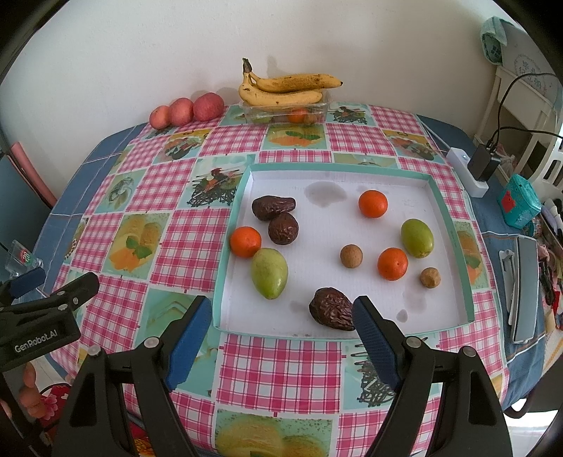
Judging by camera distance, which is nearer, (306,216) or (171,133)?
(306,216)

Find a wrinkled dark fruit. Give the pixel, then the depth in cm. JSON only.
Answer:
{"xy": [333, 309], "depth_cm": 18.6}

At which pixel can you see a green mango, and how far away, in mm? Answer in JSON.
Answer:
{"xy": [269, 268], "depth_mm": 207}

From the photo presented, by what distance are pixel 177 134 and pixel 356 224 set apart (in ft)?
1.480

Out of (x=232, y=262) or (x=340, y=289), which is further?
(x=232, y=262)

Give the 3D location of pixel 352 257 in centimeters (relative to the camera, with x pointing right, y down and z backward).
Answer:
(7.7, 1.7, -22.3)

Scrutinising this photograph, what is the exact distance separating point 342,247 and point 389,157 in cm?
20.5

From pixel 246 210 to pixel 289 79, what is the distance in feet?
0.983

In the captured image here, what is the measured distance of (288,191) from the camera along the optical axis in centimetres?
30.1

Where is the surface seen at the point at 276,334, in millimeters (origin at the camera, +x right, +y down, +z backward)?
(-4, 95, -207)

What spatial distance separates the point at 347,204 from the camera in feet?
0.925

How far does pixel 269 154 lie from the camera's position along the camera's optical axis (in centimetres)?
34.5

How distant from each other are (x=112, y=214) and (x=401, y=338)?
18.16 inches

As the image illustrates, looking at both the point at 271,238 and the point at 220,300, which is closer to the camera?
the point at 220,300

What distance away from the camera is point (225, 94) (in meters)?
0.473

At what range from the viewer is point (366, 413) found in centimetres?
15.0

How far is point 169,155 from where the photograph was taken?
386mm

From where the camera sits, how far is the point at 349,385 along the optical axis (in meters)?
0.171

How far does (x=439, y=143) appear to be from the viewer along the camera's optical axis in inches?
14.11
